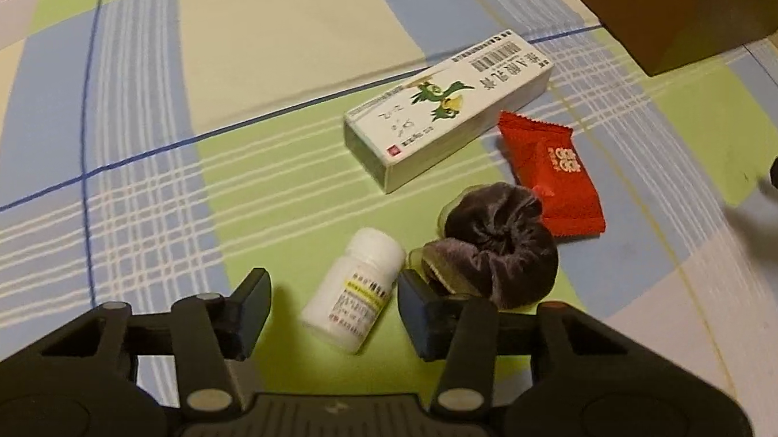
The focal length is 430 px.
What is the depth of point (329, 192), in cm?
21.2
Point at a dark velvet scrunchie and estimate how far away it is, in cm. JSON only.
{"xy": [499, 249], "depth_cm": 16.2}
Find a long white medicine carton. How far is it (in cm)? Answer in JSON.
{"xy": [448, 103], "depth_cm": 20.7}
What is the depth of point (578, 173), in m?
0.19
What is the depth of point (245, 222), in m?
0.20
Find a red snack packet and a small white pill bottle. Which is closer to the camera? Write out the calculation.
Red snack packet: at (551, 171), depth ≈ 18.5 cm
Small white pill bottle: at (355, 289), depth ≈ 15.9 cm
Compare the depths: 15.9 < 18.5
Closer: small white pill bottle
